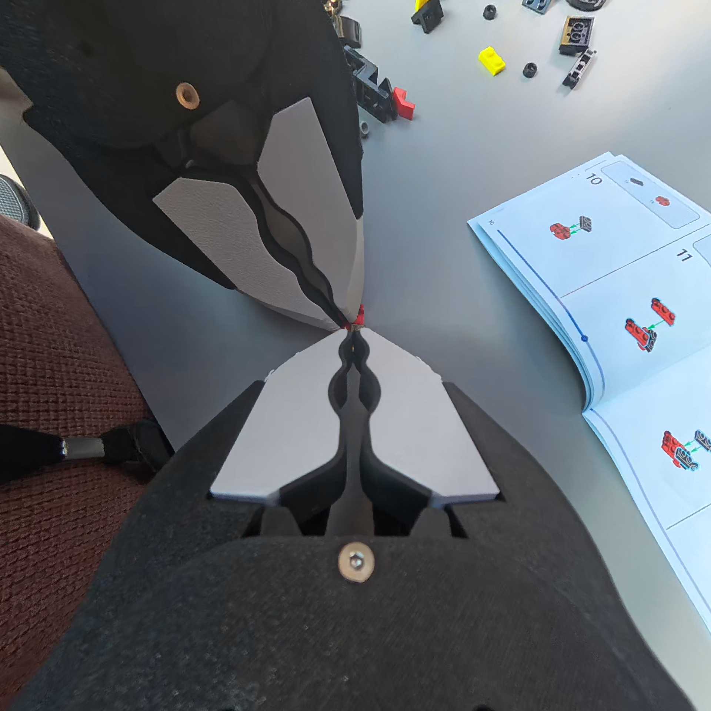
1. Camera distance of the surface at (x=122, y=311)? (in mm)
around 169 mm
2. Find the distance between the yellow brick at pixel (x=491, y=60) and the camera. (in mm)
around 188 mm
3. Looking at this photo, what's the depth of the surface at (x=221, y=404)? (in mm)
around 164 mm
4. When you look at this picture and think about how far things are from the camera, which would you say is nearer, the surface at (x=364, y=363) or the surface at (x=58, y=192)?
the surface at (x=364, y=363)
